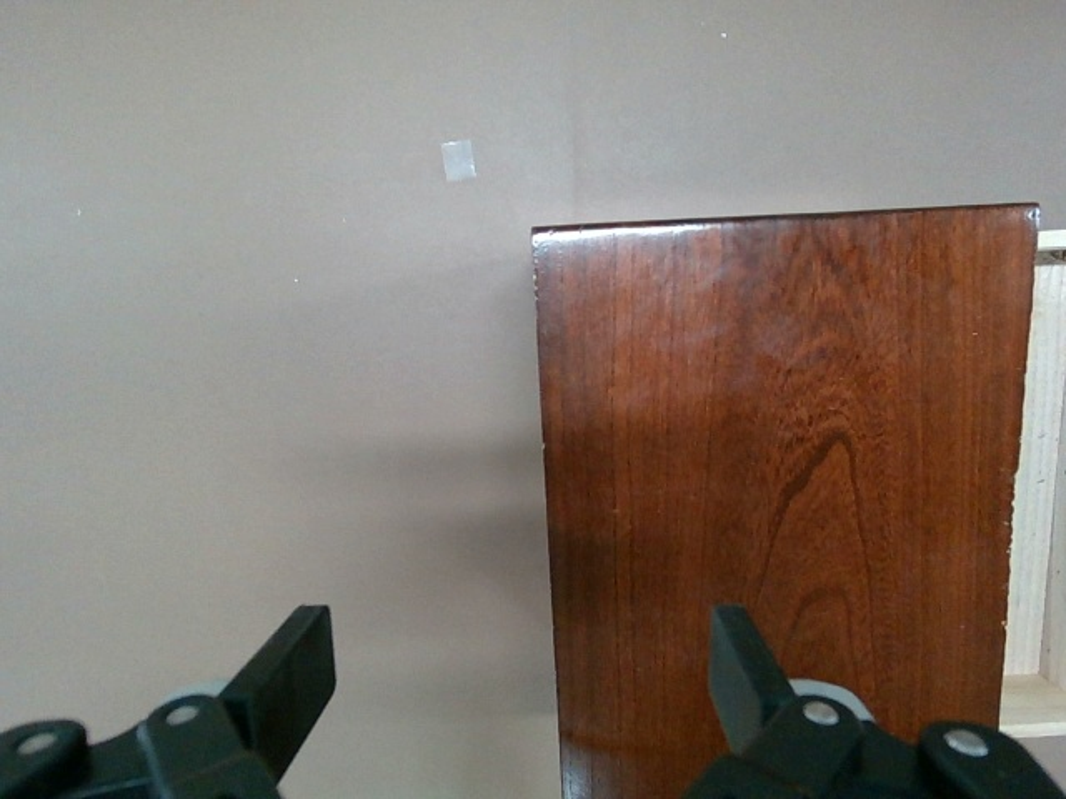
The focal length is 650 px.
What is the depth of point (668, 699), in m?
0.363
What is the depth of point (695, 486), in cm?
34.4
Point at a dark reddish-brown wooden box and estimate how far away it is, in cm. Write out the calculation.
Location: (782, 483)
Edges: (546, 515), (1012, 493)
Apparent span = √((1012 − 546)² + (515 − 493)²) = 467 px
Real span ≈ 25.2 cm
Distance = focal length × real span / apparent span = 650 × 25.2 / 467 = 35.1 cm
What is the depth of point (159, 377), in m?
0.551
